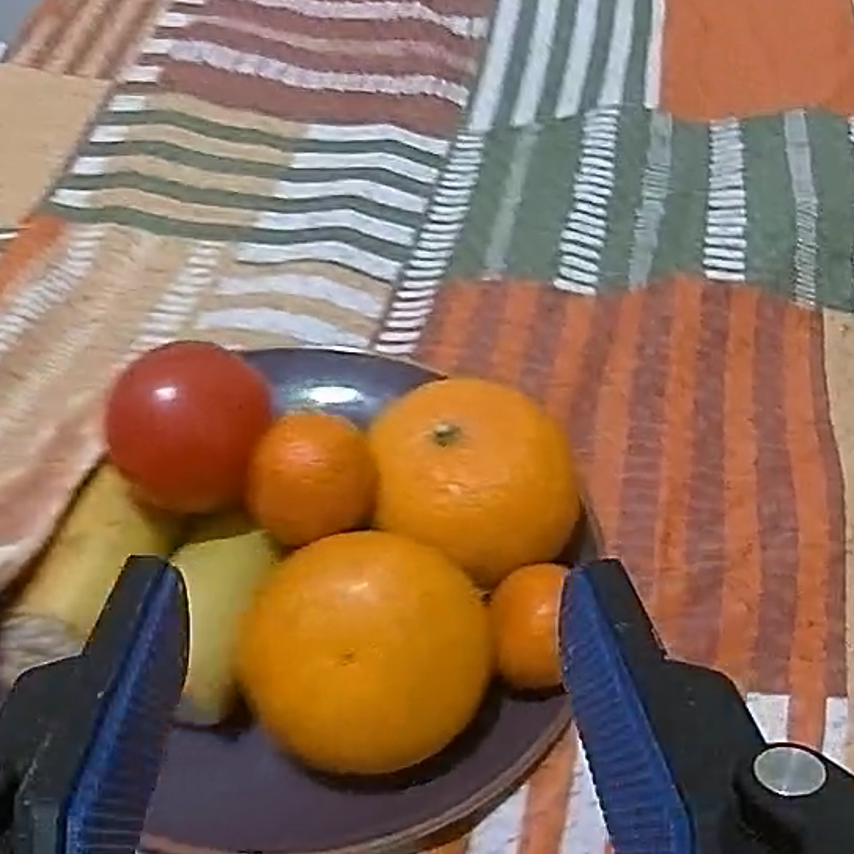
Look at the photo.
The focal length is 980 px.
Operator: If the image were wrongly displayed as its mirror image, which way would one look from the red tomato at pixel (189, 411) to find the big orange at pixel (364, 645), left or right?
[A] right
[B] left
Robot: [B]
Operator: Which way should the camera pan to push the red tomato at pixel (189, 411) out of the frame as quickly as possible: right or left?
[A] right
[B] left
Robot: [A]
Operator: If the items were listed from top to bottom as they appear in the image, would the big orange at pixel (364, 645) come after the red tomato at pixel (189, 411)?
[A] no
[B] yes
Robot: [B]
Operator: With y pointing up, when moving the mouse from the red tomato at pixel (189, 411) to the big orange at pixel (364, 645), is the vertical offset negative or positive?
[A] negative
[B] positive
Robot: [A]
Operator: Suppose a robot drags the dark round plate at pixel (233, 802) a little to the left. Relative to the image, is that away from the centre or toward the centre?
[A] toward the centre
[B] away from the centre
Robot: [B]
